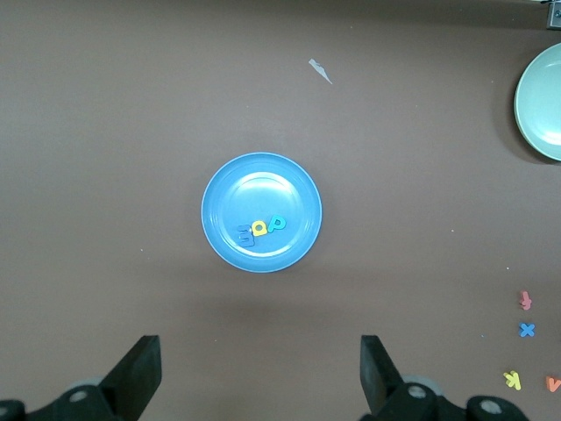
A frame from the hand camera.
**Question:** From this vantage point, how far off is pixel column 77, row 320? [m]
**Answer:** Looks like 0.585m.

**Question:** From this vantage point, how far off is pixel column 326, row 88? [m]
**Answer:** It's about 0.569m away.

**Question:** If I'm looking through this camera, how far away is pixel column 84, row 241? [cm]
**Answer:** Its depth is about 57.7cm.

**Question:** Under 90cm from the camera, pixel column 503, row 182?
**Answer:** yes

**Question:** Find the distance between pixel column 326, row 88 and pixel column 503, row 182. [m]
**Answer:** That's roughly 0.348m.

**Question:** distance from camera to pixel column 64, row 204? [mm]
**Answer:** Maybe 572mm.

